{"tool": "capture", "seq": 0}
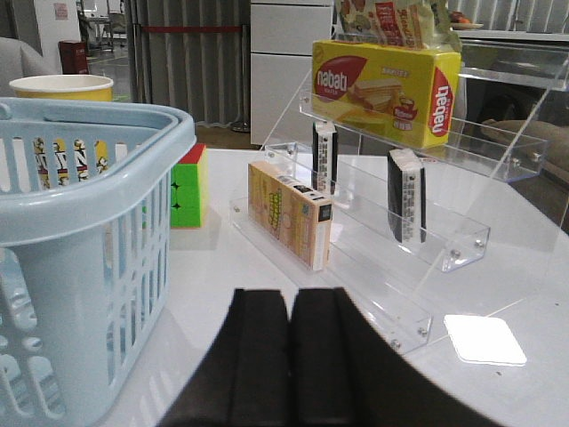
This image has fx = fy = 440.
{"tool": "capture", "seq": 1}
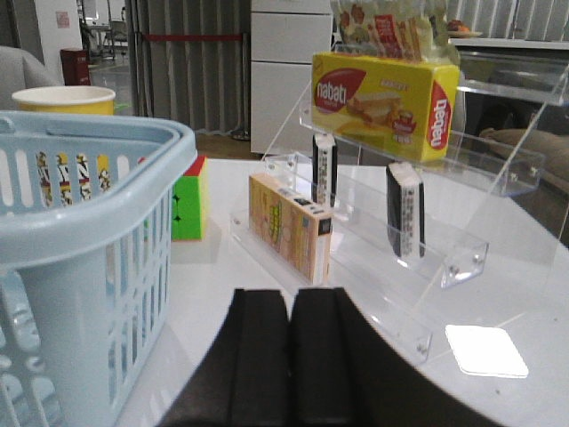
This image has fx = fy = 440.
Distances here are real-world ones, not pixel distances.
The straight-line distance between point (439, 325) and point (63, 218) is 14 inches.
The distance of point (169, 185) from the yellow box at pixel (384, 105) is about 11 inches.
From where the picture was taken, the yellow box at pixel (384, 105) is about 18 inches away.
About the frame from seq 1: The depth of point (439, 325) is 17 inches.
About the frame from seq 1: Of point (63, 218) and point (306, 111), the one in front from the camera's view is point (63, 218).
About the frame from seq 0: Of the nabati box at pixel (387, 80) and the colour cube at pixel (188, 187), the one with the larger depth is the colour cube.
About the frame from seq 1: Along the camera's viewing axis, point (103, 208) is 9 inches out.
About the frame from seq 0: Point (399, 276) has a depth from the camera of 19 inches.
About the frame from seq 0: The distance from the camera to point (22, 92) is 20 inches.
